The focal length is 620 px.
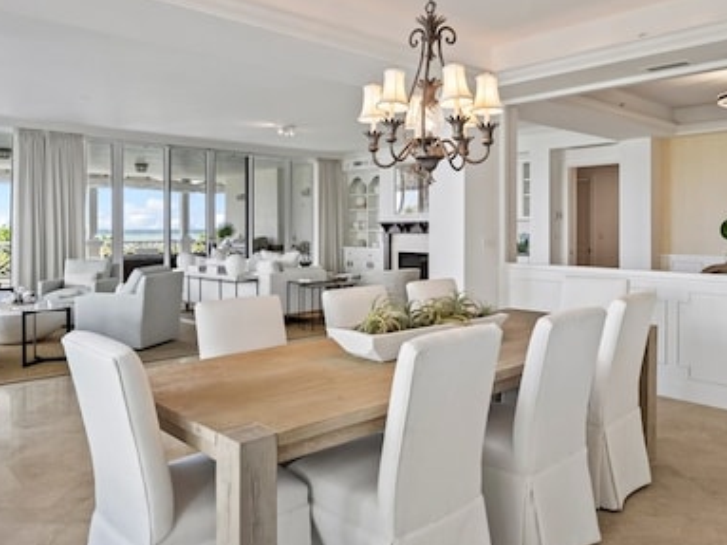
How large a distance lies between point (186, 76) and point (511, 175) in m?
3.17

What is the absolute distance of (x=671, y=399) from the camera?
458 centimetres

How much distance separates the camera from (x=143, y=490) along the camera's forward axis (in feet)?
5.66

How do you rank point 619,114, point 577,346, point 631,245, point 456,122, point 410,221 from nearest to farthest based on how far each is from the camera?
point 577,346 < point 456,122 < point 619,114 < point 631,245 < point 410,221

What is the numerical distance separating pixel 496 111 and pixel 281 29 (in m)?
1.45

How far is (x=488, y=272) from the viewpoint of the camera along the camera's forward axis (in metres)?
5.35

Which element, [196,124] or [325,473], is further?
[196,124]

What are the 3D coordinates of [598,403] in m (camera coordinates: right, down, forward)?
(1.04, 0.57, 2.78)

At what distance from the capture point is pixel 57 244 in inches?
341

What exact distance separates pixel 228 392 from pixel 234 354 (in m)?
0.61

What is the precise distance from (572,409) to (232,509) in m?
1.39

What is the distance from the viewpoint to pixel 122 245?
31.4 feet

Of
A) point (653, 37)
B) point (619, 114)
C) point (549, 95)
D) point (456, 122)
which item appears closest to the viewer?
point (456, 122)

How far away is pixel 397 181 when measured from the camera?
10.7 m

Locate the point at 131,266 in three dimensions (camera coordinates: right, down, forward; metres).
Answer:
(-3.66, -0.11, 9.86)

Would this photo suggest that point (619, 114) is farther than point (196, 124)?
No

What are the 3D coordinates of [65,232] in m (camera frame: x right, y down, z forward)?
(-4.18, -0.57, 8.72)

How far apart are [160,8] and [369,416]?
8.05 ft

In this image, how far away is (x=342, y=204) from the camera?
11981mm

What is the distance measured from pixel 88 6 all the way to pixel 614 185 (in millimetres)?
7782

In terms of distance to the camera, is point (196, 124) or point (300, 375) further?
point (196, 124)

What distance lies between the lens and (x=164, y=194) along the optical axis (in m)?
10.0

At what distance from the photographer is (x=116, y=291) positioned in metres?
6.40
